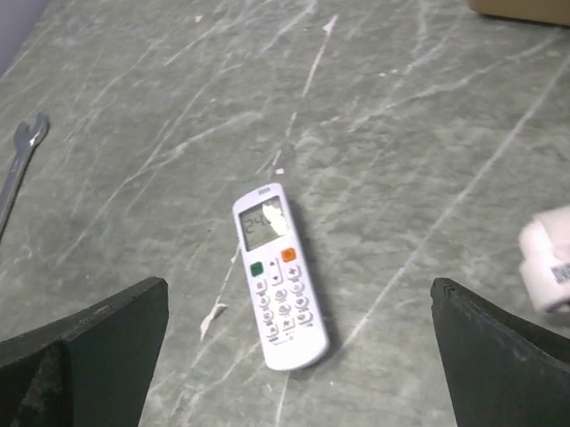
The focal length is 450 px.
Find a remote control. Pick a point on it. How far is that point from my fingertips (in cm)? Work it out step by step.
Where the fingertips would meet: pixel (296, 287), depth ≈ 14.9 cm
Remote control: pixel (294, 341), depth ≈ 29.7 cm
Forward = object depth - fingertip depth = 29.7 - 14.9 = 14.8 cm
Right of the fingertips ≈ -0.7 cm
Down from the fingertips ≈ 5.4 cm
Distance = √(forward² + right² + down²) = √(14.8² + (-0.7)² + 5.4²) = 15.8 cm
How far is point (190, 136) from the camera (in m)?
0.444
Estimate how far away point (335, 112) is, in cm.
39.0
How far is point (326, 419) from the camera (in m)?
0.292
